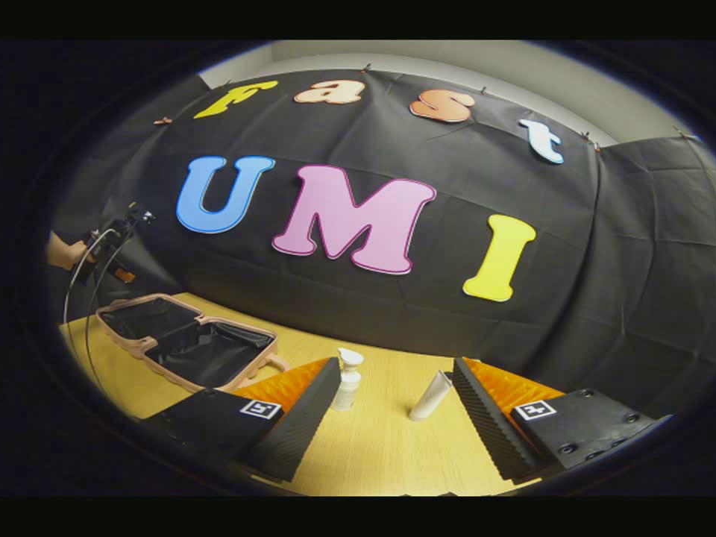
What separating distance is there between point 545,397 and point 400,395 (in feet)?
1.501

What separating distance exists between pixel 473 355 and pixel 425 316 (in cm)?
25.5

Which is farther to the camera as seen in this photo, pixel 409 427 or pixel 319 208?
pixel 319 208

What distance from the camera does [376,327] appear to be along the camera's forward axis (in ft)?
2.026

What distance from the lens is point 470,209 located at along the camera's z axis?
20.09 inches

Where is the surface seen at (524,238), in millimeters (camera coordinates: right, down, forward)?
(463, -111, 504)

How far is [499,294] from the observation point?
1.814 feet

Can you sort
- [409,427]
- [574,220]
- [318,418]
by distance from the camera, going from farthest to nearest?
[574,220]
[409,427]
[318,418]

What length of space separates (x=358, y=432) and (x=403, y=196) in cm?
58.5

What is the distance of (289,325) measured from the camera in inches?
25.78

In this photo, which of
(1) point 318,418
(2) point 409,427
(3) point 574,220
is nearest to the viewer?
(1) point 318,418

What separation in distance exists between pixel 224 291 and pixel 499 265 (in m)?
0.856

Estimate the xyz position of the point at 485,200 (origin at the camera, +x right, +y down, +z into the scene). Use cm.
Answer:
(32.3, -21.5, 50.0)

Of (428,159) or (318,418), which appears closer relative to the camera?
(318,418)

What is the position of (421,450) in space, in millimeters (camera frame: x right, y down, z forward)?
(92, 364, 251)

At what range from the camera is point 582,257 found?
1.583 ft

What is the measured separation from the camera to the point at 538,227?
1.618ft

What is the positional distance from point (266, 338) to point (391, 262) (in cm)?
38.6

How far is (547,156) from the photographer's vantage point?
42.7 cm

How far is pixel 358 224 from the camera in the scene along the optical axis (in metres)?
0.542

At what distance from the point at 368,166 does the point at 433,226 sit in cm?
24.0

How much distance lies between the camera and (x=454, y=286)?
562 millimetres
